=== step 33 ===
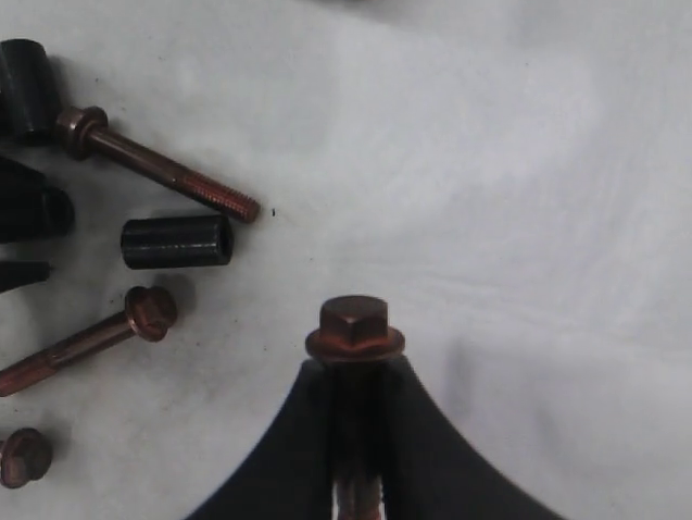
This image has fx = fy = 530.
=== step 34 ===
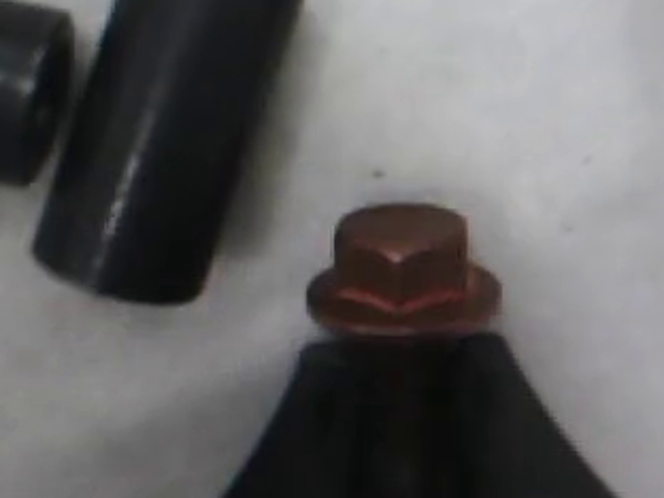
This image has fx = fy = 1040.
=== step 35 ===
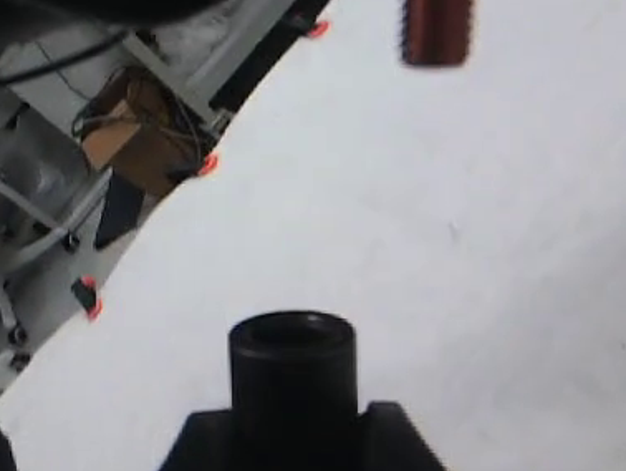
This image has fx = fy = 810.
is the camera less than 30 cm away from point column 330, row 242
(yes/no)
No
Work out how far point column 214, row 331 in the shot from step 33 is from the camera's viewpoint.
The picture puts point column 214, row 331 in the shot from step 33 at a depth of 19.4 cm.
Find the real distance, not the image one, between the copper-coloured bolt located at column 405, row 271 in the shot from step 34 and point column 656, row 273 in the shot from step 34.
Measured point to point, the copper-coloured bolt located at column 405, row 271 in the shot from step 34 and point column 656, row 273 in the shot from step 34 are 3.3 cm apart.
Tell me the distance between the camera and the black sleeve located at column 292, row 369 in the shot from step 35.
The z-distance from the camera to the black sleeve located at column 292, row 369 in the shot from step 35 is 10.4 cm.
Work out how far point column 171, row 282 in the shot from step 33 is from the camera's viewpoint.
The camera is separated from point column 171, row 282 in the shot from step 33 by 19.4 cm.
